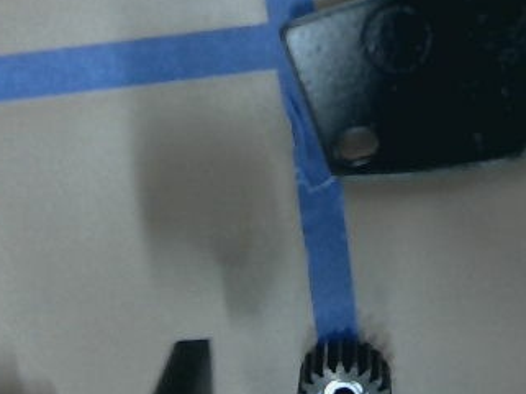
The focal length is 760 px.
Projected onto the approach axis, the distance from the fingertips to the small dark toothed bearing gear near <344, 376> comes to 1.0 cm.
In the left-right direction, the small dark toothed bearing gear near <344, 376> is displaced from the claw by 0.7 cm left.
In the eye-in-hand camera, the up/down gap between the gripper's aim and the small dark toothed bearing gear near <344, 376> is 0.6 cm down.
